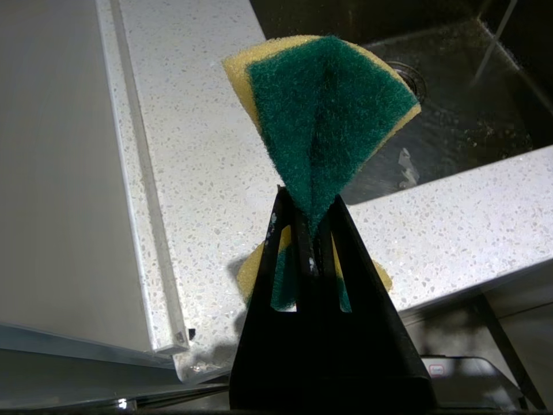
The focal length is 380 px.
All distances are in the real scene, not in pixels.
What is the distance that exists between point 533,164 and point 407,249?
154 millimetres

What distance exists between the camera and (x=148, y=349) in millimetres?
236

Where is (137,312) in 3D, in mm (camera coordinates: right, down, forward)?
(-91, 68, 238)

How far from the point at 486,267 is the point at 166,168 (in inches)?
11.14

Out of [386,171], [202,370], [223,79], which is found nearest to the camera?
[202,370]

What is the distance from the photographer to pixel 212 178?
32.6 cm

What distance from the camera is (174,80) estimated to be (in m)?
0.37

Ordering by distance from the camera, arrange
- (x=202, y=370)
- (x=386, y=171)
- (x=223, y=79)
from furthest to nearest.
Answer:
(x=386, y=171), (x=223, y=79), (x=202, y=370)

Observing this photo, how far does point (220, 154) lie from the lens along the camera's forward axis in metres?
0.34

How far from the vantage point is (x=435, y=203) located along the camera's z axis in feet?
1.07

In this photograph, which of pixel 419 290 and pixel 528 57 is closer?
pixel 419 290

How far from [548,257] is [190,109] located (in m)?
0.34

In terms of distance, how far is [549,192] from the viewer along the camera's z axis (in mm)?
334

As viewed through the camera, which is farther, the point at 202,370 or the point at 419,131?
the point at 419,131

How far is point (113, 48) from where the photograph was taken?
1.070ft

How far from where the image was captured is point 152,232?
267 millimetres

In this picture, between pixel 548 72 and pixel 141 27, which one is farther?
pixel 548 72

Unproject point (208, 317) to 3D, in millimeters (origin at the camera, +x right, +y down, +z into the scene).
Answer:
(-53, 84, 282)

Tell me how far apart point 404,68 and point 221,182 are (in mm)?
503

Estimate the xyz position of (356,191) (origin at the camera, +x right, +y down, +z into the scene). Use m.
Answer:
(0.120, -0.024, 0.569)

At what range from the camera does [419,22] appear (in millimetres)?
683

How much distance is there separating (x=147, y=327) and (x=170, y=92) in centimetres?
22.5

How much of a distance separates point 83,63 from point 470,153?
0.56m
